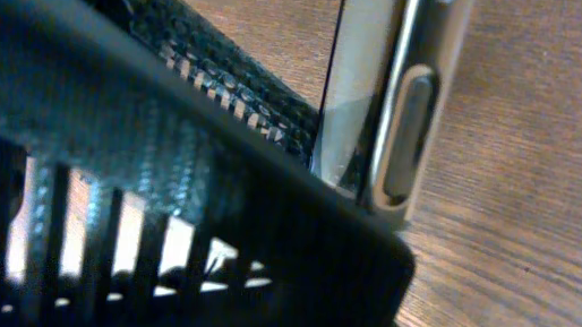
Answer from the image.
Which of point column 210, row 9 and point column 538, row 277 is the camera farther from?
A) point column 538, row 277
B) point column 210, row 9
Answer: B
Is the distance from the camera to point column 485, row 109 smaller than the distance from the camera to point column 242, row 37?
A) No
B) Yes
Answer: B
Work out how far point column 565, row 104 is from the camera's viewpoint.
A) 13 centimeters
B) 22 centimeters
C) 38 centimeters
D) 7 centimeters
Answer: A
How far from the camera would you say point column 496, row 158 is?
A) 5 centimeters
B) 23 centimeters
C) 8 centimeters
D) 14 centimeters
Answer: D
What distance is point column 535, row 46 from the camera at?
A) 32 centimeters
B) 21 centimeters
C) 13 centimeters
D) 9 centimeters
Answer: C
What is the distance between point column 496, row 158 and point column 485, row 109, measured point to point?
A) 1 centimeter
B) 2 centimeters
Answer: B
